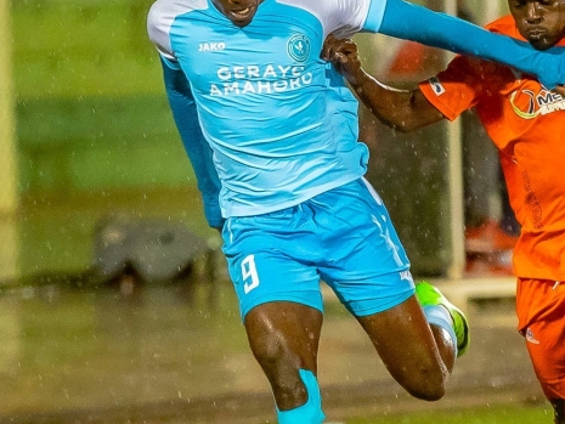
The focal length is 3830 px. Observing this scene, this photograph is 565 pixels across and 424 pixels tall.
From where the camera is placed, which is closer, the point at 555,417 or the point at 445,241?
the point at 555,417

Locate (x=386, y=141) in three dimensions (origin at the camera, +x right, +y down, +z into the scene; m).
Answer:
(0.83, -0.56, 30.43)

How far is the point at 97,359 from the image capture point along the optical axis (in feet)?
83.6

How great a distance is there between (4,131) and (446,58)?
328 inches

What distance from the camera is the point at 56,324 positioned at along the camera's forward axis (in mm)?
29595

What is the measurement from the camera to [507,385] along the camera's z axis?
72.9 ft

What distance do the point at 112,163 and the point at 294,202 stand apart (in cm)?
3296

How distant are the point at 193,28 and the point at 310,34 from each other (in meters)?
0.38

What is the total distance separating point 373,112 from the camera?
12.7m

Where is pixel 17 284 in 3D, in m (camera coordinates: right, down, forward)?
(-2.44, 0.67, 35.26)

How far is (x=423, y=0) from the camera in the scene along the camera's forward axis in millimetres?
30272

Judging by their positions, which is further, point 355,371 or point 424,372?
point 355,371

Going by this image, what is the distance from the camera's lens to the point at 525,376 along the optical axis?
74.1 ft

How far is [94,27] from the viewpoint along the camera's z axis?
42.2 meters

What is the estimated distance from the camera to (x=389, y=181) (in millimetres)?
30487

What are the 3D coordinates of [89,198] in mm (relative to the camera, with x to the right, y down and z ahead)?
(-2227, -154, 44177)

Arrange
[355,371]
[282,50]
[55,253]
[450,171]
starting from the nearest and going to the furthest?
[282,50] < [355,371] < [450,171] < [55,253]

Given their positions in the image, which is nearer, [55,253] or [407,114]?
[407,114]

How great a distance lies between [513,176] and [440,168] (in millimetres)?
17096

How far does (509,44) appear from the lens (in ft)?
40.6

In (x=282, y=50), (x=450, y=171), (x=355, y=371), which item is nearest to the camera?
(x=282, y=50)

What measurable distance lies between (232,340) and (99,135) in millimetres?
17875

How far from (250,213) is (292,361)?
2.13 ft
